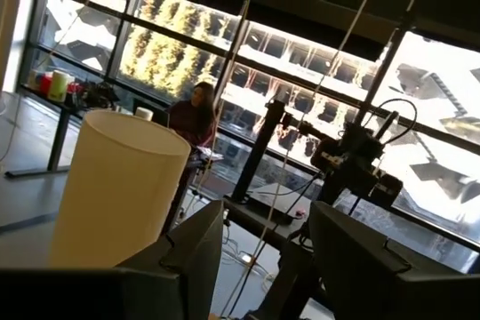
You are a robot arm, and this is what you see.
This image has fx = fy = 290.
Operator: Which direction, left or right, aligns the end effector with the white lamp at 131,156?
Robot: left
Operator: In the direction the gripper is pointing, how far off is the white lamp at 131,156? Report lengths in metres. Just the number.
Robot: 0.248
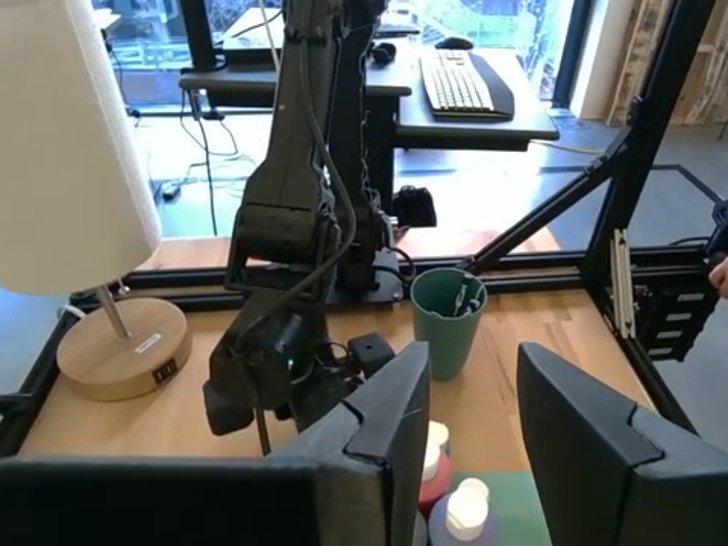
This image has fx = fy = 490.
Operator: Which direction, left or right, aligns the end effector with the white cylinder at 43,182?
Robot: left
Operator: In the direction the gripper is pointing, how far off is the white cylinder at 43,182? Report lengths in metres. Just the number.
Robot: 0.292
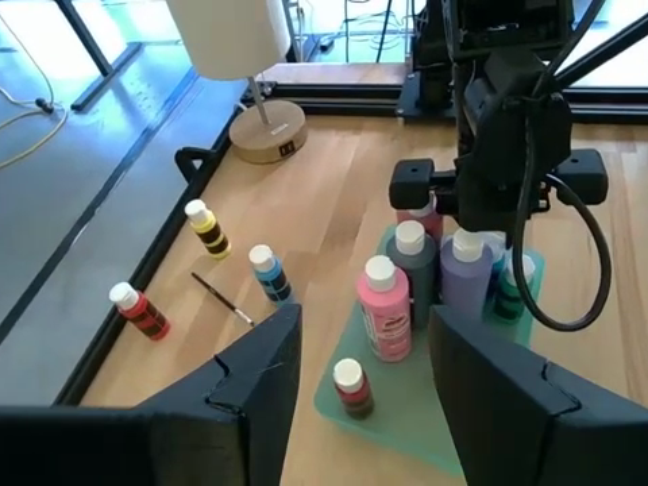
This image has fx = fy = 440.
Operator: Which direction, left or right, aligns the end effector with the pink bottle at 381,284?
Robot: right
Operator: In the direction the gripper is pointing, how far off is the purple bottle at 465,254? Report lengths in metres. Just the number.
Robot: 0.276
